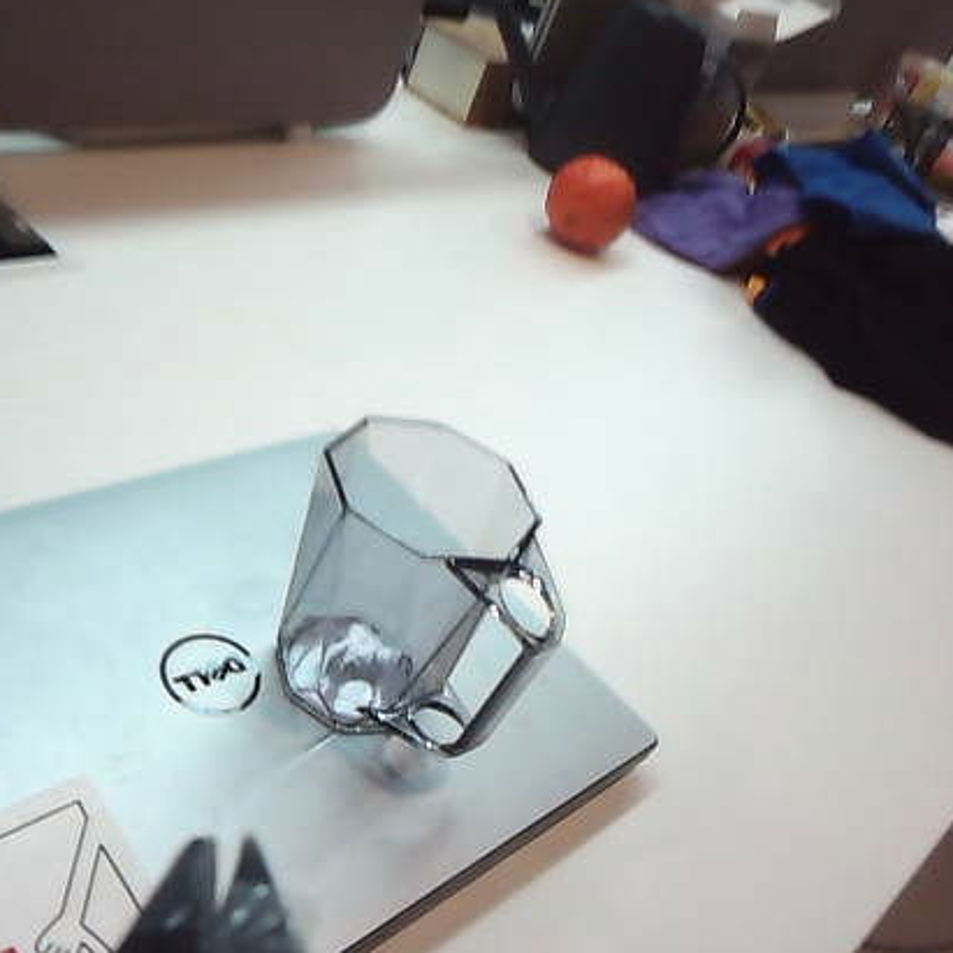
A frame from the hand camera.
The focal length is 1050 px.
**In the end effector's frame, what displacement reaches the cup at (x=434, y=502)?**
1.9 inches right; 5.1 inches down; 11.0 inches forward.

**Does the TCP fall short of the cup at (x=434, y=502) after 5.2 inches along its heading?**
Yes.

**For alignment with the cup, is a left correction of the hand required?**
No.

